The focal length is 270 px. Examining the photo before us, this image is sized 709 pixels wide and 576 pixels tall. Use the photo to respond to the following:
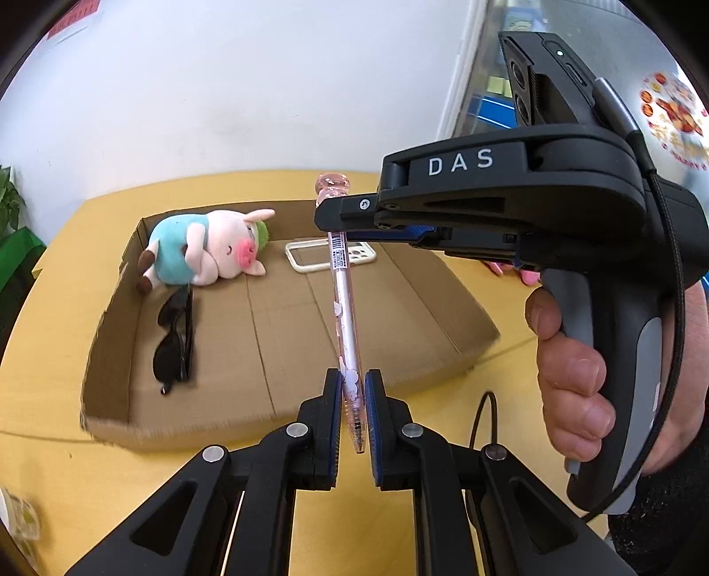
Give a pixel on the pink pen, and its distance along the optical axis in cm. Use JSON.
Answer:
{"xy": [344, 310], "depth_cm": 13.8}

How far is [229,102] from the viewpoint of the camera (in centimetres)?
58.0

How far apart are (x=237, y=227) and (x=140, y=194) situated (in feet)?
1.87

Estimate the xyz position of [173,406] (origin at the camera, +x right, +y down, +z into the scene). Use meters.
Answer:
(-0.190, 0.108, 0.230)

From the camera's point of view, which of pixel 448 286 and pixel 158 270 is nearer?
pixel 158 270

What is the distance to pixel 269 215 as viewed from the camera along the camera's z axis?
359mm

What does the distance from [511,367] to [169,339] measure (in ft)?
1.57

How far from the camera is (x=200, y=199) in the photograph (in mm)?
581

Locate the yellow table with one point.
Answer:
(53, 469)

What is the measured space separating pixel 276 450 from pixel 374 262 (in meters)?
0.44

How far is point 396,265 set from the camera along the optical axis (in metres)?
0.49

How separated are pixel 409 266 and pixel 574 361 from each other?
0.39 meters

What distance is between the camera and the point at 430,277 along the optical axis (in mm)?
407

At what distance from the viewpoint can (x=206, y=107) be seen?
55.9 centimetres

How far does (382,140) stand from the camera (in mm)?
863

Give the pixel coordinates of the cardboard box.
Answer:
(469, 349)

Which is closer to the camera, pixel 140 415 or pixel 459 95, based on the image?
pixel 140 415

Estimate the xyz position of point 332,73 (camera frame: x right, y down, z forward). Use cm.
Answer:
(-5.9, -72.2, 62.0)

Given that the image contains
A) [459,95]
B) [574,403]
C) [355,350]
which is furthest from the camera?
[459,95]

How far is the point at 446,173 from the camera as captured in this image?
6.6cm
